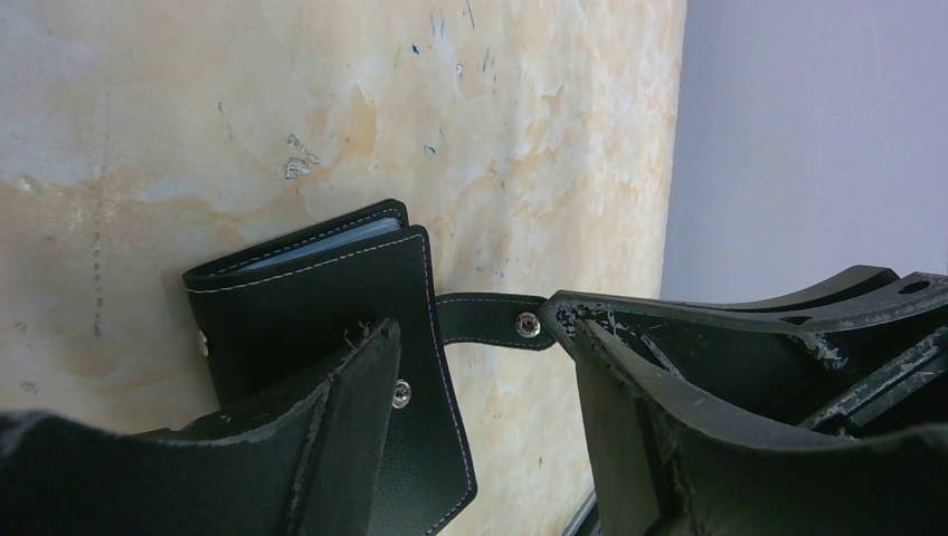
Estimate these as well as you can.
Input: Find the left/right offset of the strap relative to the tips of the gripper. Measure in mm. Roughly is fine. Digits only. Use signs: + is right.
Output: -1
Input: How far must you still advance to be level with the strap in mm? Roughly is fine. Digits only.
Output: 22
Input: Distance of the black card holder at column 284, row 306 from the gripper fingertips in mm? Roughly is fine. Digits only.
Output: 58
